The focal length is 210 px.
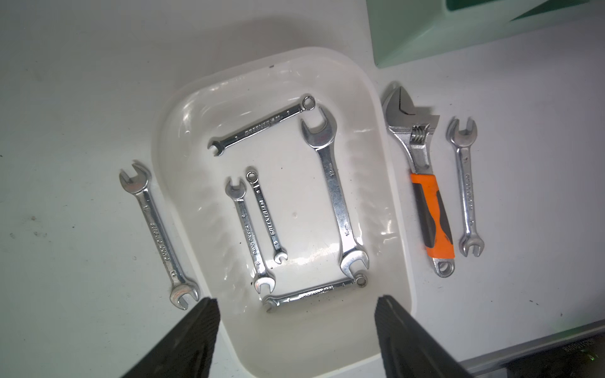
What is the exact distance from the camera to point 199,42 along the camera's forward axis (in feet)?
0.64

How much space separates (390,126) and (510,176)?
15.5 centimetres

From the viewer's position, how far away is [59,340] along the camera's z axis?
0.23 m

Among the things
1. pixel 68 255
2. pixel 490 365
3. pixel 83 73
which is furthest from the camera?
pixel 490 365

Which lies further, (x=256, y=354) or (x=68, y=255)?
(x=68, y=255)

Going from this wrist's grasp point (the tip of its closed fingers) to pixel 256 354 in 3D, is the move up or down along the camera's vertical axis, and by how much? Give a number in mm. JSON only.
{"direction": "down", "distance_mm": 95}

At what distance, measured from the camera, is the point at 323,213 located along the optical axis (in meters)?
0.23

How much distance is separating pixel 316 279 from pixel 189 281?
0.466 feet

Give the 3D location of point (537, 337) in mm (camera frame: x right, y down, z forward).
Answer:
(321, 192, 286)

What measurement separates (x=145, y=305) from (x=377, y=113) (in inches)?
11.80

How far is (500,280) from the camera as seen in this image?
10.39 inches

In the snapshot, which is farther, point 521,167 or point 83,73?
point 521,167

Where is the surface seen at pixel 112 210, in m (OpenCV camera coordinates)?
(-0.191, 0.023, 0.216)

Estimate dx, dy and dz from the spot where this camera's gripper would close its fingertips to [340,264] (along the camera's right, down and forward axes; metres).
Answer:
(0.045, 0.033, 0.146)

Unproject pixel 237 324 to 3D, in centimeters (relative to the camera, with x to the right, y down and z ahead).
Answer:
(-5.9, 12.2, 19.9)

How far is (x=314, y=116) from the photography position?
0.21 m

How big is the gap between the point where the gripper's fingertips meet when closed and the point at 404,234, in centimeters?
12.2

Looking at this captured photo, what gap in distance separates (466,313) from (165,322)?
0.37m

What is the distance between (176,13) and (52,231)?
23.7cm

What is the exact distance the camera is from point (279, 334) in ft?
0.77

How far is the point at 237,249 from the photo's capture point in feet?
0.76

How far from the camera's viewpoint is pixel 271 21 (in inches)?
7.71

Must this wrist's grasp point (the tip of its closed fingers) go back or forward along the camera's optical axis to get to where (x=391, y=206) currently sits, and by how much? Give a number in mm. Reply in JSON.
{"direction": "forward", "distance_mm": 84}

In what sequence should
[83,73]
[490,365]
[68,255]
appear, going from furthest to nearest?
1. [490,365]
2. [68,255]
3. [83,73]

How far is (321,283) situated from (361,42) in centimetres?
24.3

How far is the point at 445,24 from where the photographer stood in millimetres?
135
